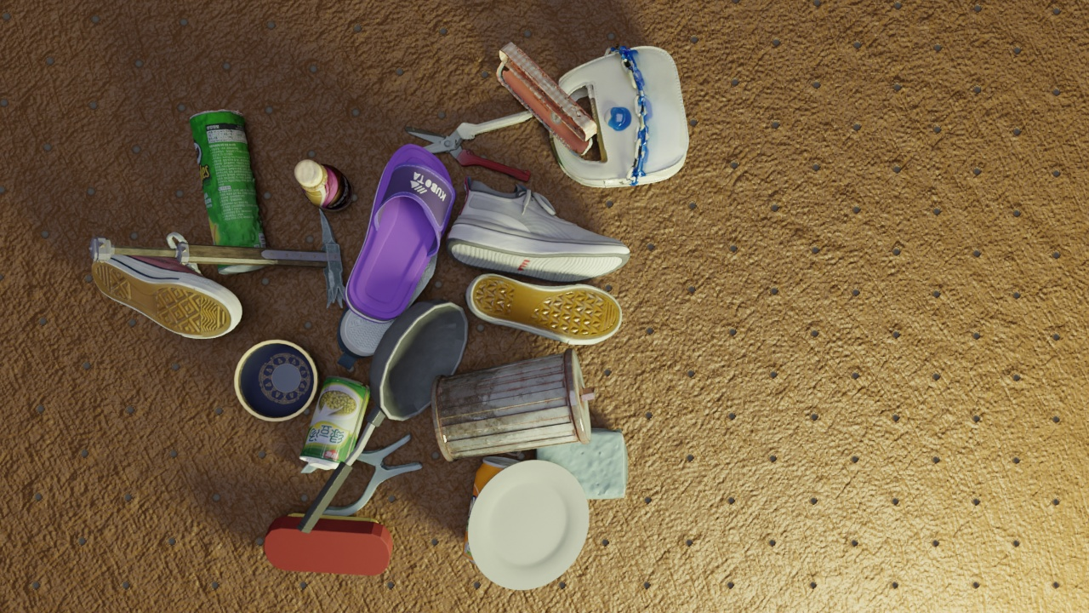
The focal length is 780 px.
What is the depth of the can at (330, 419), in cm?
108.5
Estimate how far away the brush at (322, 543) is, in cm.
109.8
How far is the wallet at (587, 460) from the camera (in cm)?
112.5
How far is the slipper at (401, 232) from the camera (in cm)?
104.8
